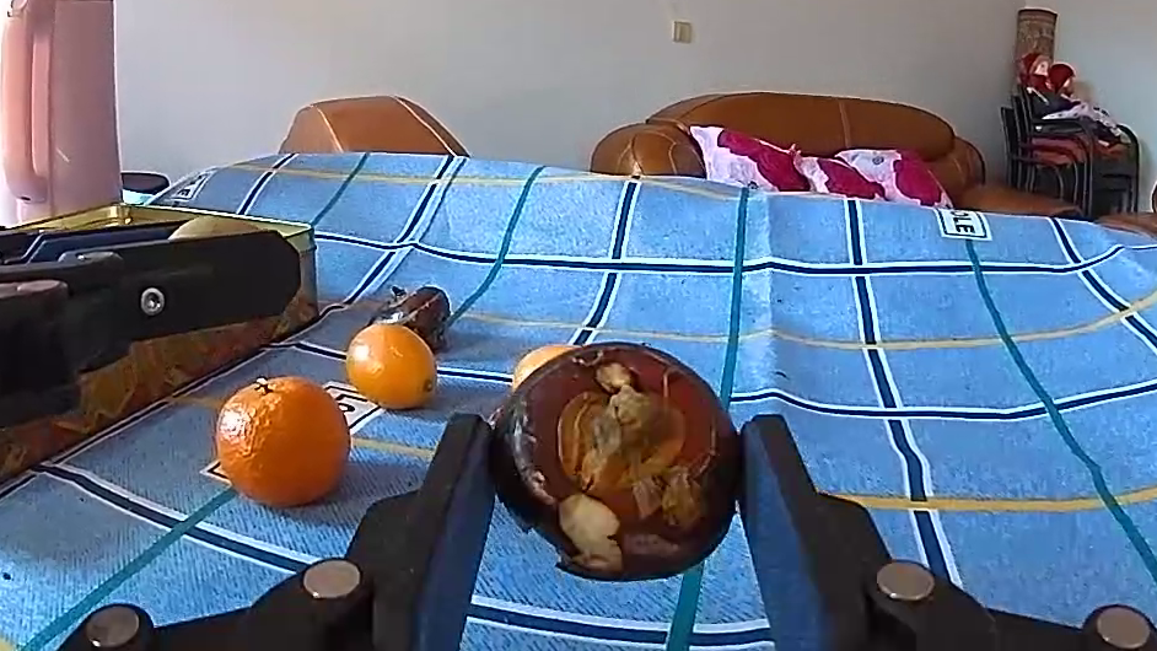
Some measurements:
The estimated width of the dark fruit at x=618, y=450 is 3.7cm.
